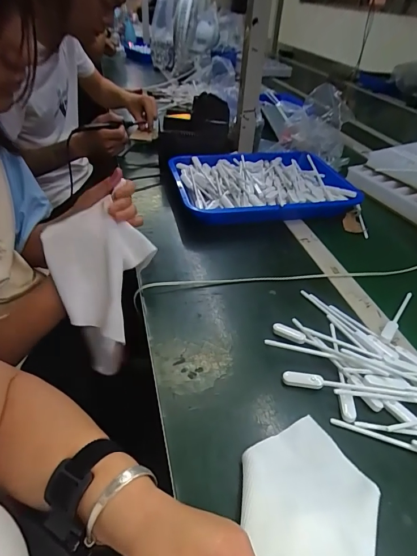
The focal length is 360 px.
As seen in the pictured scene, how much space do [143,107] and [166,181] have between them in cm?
42.8

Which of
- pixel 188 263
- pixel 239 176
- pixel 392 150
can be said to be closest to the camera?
pixel 188 263

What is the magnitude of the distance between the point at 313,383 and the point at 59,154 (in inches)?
33.26

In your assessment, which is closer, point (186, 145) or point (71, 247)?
point (71, 247)

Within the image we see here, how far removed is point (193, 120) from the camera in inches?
33.17

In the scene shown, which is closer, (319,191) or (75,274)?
(75,274)

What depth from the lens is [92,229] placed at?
1.582 feet

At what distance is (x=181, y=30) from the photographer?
58.54 inches

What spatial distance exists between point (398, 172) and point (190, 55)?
1364 mm

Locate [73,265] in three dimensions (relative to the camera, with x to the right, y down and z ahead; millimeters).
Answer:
(-175, -16, 463)

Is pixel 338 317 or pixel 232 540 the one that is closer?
pixel 232 540

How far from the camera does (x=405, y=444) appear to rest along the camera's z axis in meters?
0.363

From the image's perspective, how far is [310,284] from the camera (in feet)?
1.832

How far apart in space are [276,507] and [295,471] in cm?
3.9

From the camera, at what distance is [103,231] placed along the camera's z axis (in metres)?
0.481

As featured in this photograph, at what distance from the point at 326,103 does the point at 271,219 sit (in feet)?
1.479

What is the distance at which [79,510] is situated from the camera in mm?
273

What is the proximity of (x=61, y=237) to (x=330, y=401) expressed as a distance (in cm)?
38.9

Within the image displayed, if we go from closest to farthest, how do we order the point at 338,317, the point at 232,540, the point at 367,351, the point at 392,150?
the point at 232,540, the point at 367,351, the point at 338,317, the point at 392,150

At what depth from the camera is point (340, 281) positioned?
567 mm

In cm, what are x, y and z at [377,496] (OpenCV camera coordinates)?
(15.2, 19.7, 32.1)

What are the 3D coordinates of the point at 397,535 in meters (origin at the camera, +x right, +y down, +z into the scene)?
(0.160, 0.219, 0.302)

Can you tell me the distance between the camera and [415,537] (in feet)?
0.997
